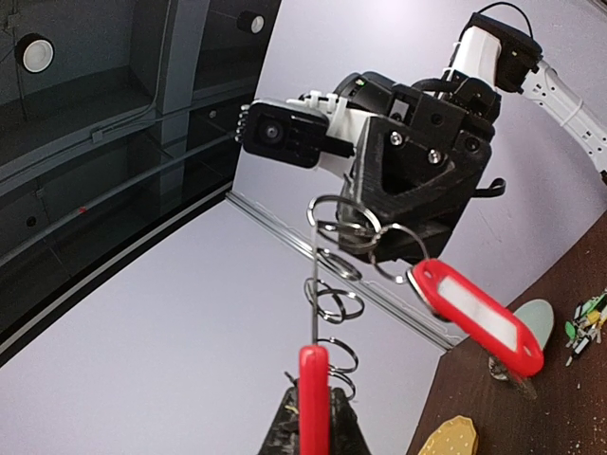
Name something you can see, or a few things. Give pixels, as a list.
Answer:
- keyring [314, 389]

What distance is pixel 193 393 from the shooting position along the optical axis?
664 mm

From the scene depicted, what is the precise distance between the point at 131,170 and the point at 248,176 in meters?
2.48

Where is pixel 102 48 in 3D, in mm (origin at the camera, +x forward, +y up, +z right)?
(1839, 1482, -1654)

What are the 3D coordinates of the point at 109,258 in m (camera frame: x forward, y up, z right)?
(2.249, -0.175, -1.662)

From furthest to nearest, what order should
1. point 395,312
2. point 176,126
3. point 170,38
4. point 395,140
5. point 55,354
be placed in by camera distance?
1. point 176,126
2. point 170,38
3. point 395,312
4. point 55,354
5. point 395,140

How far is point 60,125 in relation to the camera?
171.0cm

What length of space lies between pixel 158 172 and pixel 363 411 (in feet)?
8.77

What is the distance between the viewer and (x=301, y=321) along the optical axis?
35.64 inches

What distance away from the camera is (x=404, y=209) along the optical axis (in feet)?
0.36

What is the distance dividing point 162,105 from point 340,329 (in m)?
2.25

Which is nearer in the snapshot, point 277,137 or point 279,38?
point 277,137

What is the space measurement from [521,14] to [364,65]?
38.3 centimetres

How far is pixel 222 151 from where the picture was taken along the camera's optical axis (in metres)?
3.45

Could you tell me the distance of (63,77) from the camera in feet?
5.58

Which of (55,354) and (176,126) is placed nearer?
(55,354)

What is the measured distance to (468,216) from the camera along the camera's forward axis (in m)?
0.74

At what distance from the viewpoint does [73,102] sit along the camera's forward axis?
1.91 metres
